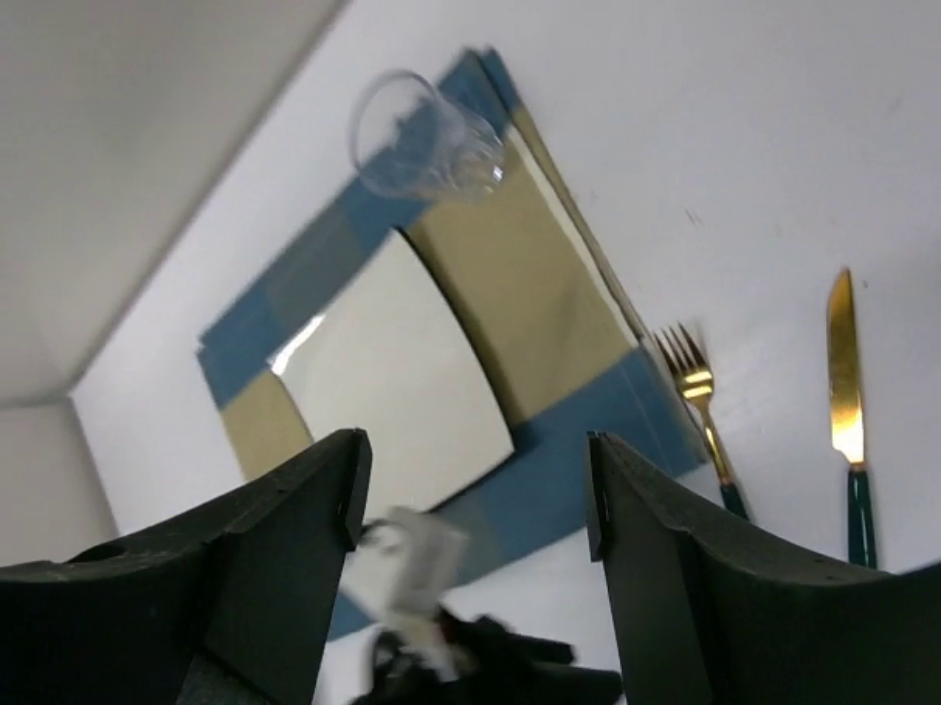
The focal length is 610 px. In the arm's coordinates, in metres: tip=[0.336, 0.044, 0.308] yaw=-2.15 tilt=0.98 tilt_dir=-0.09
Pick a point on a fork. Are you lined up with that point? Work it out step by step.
Fork: pixel (685, 357)
Going straight down, the gripper lands at: (751, 381)
Gap right in the picture ≈ -0.042 m
Gap up in the picture ≈ 0.015 m
Picture right, in the arm's axes = (cos(yaw), sin(yaw)) = (cos(-2.15), sin(-2.15)) = (-0.547, -0.837)
Picture up, in the arm's axes = (-sin(yaw), cos(yaw)) = (0.837, -0.547)
Move = gap right × picture right + gap up × picture up = -0.042 × (-0.547, -0.837) + 0.015 × (0.837, -0.547) = (0.036, 0.027) m
Target = tip + move = (0.336, 0.044) + (0.036, 0.027) = (0.372, 0.071) m
Distance to move = √(0.036² + 0.027²) = 0.045 m
Lined up (within 0.02 m)? 0.045 ≥ 0.02, so no
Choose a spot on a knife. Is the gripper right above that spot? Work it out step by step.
Knife: pixel (844, 349)
Going straight down, the gripper lands at: (751, 381)
Gap right in the picture ≈ 0.051 m
Gap up in the picture ≈ 0.021 m
Picture right, in the arm's axes = (cos(yaw), sin(yaw)) = (cos(-2.15), sin(-2.15)) = (-0.547, -0.837)
Picture up, in the arm's axes = (-sin(yaw), cos(yaw)) = (0.837, -0.547)
Move = gap right × picture right + gap up × picture up = 0.051 × (-0.547, -0.837) + 0.021 × (0.837, -0.547) = (-0.010, -0.054) m
Target = tip + move = (0.336, 0.044) + (-0.010, -0.054) = (0.326, -0.010) m
Distance to move = √((-0.010)² + (-0.054)²) = 0.055 m
Lined up (within 0.02 m)? 0.055 ≥ 0.02, so no
